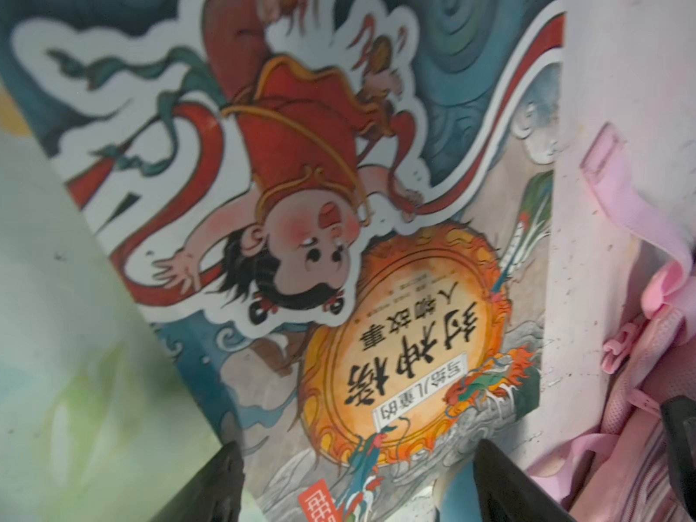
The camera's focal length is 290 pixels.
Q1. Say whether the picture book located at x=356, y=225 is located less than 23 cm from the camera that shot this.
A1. Yes.

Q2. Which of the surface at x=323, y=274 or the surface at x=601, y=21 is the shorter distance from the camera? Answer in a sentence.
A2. The surface at x=323, y=274 is the nearer one.

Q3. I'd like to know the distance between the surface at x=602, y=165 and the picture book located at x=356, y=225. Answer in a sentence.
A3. I'd say 15.3 cm.

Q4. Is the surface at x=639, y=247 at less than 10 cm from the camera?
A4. No.

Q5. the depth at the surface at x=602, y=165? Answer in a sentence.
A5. The surface at x=602, y=165 sits about 16.2 cm away.

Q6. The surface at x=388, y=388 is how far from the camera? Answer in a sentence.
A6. The depth is 13.2 cm.

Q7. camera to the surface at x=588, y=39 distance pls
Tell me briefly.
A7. 13.4 cm from the camera.

